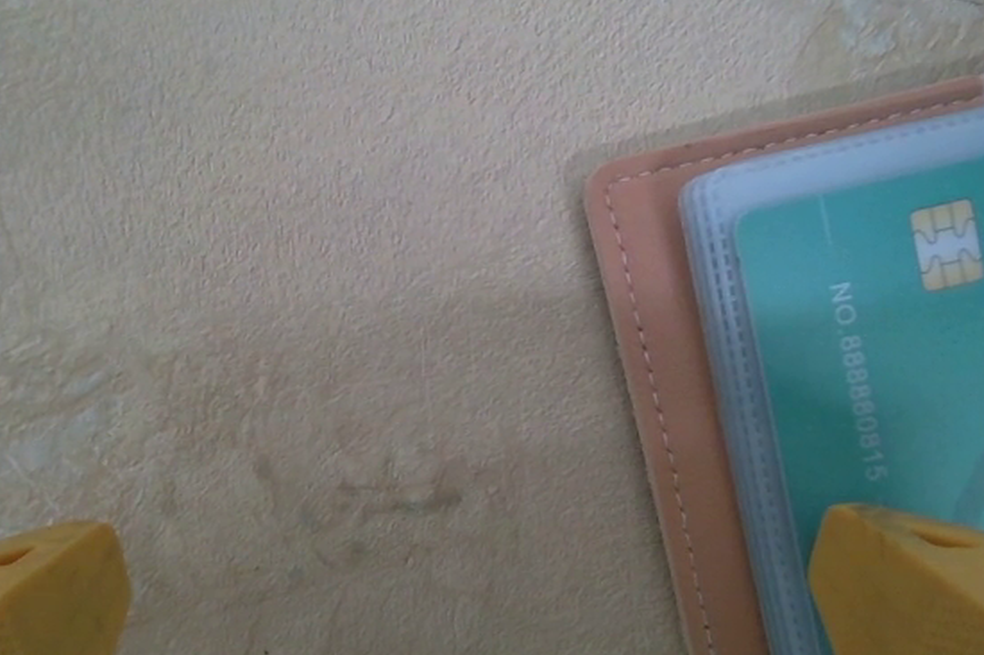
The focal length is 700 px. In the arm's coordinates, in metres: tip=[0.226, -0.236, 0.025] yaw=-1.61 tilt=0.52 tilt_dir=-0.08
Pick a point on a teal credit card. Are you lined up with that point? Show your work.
Teal credit card: at (890, 289)
Spot straight below the gripper: (460, 522)
Offset right in the picture ~ 0.058 m
Offset up in the picture ~ 0.034 m
Picture right, in the arm's axes = (cos(yaw), sin(yaw)) = (cos(-1.61), sin(-1.61)) = (-0.039, -0.999)
Picture up, in the arm's axes = (-sin(yaw), cos(yaw)) = (0.999, -0.039)
Move = offset right * picture right + offset up * picture up = 0.058 * (-0.039, -0.999) + 0.034 * (0.999, -0.039) = (0.032, -0.059) m
Target = tip + move = (0.226, -0.236) + (0.032, -0.059) = (0.258, -0.295) m
Length of the move = sqrt(0.032**2 + (-0.059)**2) = 0.067 m
Lined up (within 0.02 m)? 0.067 >= 0.02, so no
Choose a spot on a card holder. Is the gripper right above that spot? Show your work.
Card holder: at (632, 194)
Spot straight below the gripper: (460, 522)
Offset right in the picture ~ 0.026 m
Offset up in the picture ~ 0.049 m
Picture right, in the arm's axes = (cos(yaw), sin(yaw)) = (cos(-1.61), sin(-1.61)) = (-0.039, -0.999)
Picture up, in the arm's axes = (-sin(yaw), cos(yaw)) = (0.999, -0.039)
Move = offset right * picture right + offset up * picture up = 0.026 * (-0.039, -0.999) + 0.049 * (0.999, -0.039) = (0.048, -0.028) m
Target = tip + move = (0.226, -0.236) + (0.048, -0.028) = (0.274, -0.264) m
Length of the move = sqrt(0.048**2 + (-0.028)**2) = 0.056 m
Lined up (within 0.02 m)? 0.056 >= 0.02, so no
